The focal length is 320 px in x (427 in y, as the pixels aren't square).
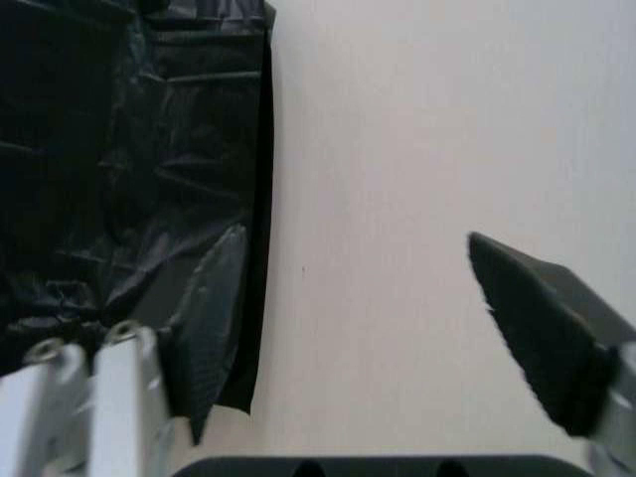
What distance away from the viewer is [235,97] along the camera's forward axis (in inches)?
14.85

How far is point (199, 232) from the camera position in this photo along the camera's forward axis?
39.7 centimetres

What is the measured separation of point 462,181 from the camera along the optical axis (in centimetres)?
44.1

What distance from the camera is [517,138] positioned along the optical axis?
1.432 feet

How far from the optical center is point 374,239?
448 mm

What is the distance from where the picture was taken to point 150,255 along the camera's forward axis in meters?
0.396

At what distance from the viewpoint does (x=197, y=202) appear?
0.394 metres

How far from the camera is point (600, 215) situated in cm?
44.6

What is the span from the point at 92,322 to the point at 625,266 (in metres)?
0.721

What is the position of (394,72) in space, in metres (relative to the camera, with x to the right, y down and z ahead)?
(0.108, -0.170, 0.428)

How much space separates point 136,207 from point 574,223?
0.586 m

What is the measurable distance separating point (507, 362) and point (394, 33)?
0.382m

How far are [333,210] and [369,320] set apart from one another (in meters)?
0.127

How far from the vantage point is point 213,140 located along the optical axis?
385mm

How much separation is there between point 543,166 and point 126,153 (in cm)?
54.3

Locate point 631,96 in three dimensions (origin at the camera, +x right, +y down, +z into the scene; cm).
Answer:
(43.3, -14.8, 43.3)

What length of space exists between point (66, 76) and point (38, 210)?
119 millimetres

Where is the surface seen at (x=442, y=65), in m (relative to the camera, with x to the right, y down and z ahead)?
(0.173, -0.177, 0.428)
